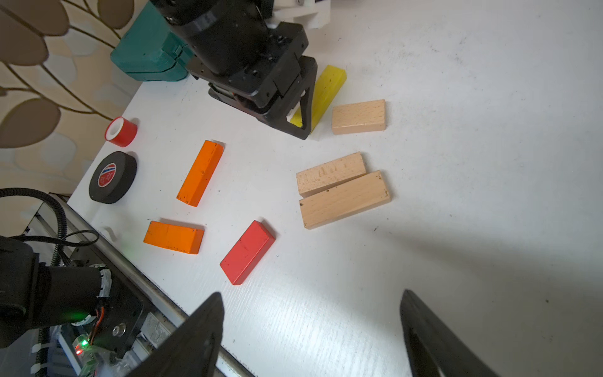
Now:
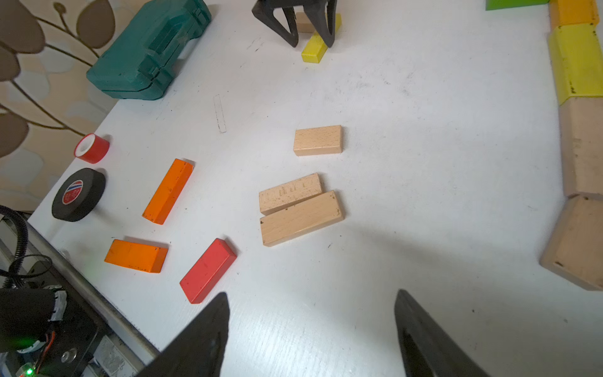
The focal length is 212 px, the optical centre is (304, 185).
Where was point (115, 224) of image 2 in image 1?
[150, 206]
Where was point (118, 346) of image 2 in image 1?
[163, 322]
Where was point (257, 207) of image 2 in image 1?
[295, 188]
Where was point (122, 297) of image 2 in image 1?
[162, 276]
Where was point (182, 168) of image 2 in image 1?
[213, 150]
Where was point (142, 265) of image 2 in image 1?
[181, 247]
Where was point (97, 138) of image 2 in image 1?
[125, 121]
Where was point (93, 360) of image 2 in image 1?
[141, 334]
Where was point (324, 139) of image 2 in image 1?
[366, 116]
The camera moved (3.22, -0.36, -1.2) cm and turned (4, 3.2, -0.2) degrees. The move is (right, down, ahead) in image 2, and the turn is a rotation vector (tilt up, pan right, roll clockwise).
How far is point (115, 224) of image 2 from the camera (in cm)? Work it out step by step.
In image 1: (150, 206)
Lens distortion: small
Corrected for the turn = (150, 206) rotated by (-4, -3.2, 0.2) degrees = (129, 222)
Disparity in x = 129 - 115 = 14 px
Pixels from centre = 129 - 304 = -175 px
Depth = (focal length × move right - pixels from centre × move ahead) / disparity = (212 × 3.22 - (-175) × (-1.2)) / 14 = (682.64 - 210) / 14 = 472.64 / 14 = 33.8 cm
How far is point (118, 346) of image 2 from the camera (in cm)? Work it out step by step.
In image 1: (163, 322)
Lens distortion: small, but non-square pixels can throw off triangulation
Estimated depth ≈ 24.9 cm
